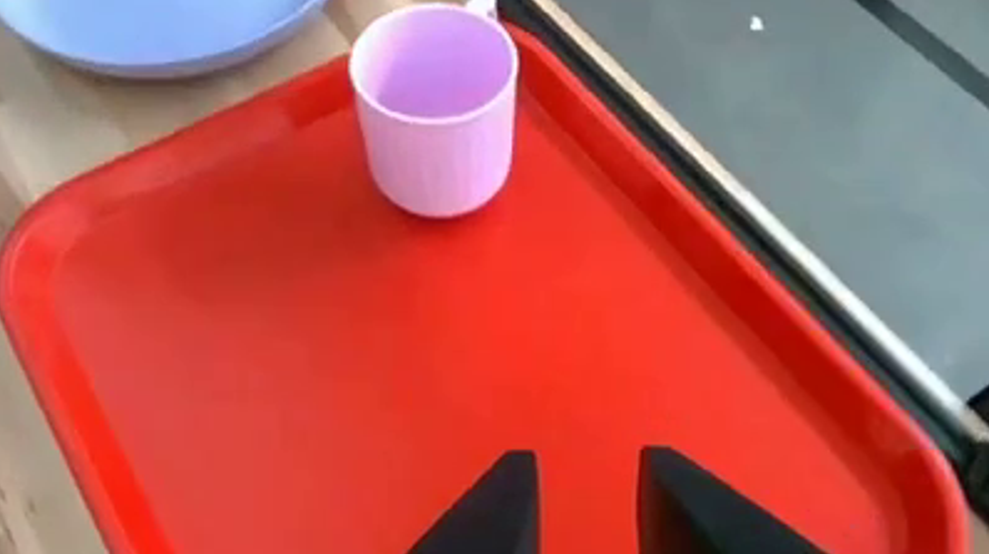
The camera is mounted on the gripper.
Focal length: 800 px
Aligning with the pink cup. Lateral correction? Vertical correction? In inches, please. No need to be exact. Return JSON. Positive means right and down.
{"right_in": -2, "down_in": -2}
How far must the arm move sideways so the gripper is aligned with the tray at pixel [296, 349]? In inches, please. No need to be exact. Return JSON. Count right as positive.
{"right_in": -5}
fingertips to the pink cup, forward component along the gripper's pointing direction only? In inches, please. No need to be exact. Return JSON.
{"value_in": 15}
